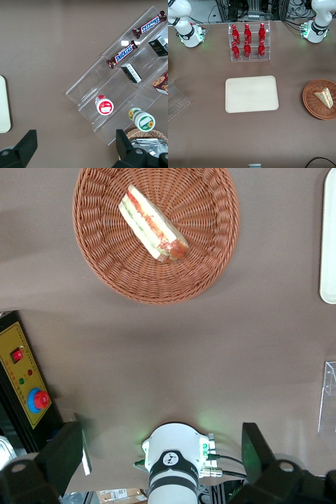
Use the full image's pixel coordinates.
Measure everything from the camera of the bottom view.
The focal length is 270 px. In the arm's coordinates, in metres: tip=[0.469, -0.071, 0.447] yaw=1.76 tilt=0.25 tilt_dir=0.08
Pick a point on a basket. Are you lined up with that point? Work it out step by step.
Basket: at (103, 255)
Going straight down, the gripper lands at: (182, 282)
Offset right in the image ~ -0.155 m
Offset up in the image ~ 0.052 m
Image right, in the arm's axes = (cos(yaw), sin(yaw)) = (cos(1.76), sin(1.76)) = (-0.188, 0.982)
Image up, in the arm's axes = (-sin(yaw), cos(yaw)) = (-0.982, -0.188)
Move = offset right * image right + offset up * image up = -0.155 * (-0.188, 0.982) + 0.052 * (-0.982, -0.188) = (-0.022, -0.162) m
Goal = tip + move = (0.469, -0.071) + (-0.022, -0.162) = (0.447, -0.233) m
Length of the move = sqrt((-0.022)**2 + (-0.162)**2) = 0.163 m
Lined up (within 0.02 m)? 0.163 >= 0.02, so no
